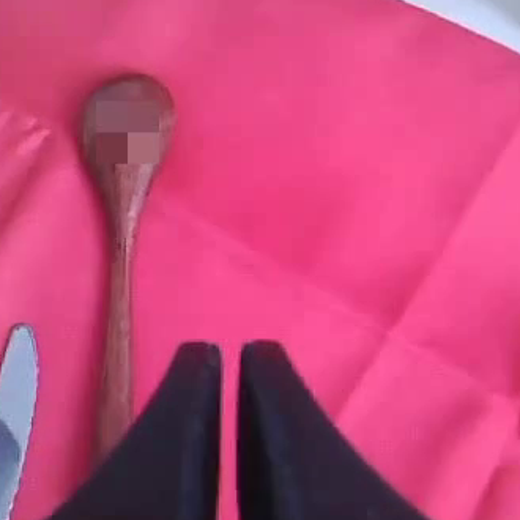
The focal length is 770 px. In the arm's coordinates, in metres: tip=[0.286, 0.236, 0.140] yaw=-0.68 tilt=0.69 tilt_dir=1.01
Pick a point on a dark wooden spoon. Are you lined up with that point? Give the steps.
Dark wooden spoon: at (128, 118)
Where the gripper would land if lowered vertically: (262, 424)
Offset right in the image ≈ -0.053 m
Offset up in the image ≈ 0.115 m
Image right, in the arm's axes = (cos(yaw), sin(yaw)) = (cos(-0.68), sin(-0.68)) = (0.778, -0.629)
Image up, in the arm's axes = (-sin(yaw), cos(yaw)) = (0.629, 0.778)
Move = offset right · image right + offset up · image up = -0.053 · (0.778, -0.629) + 0.115 · (0.629, 0.778) = (0.031, 0.123) m
New position = tip + move = (0.286, 0.236) + (0.031, 0.123) = (0.317, 0.359) m
Length of the move = √(0.031² + 0.123²) = 0.127 m
Lined up (within 0.02 m)? 0.127 ≥ 0.02, so no
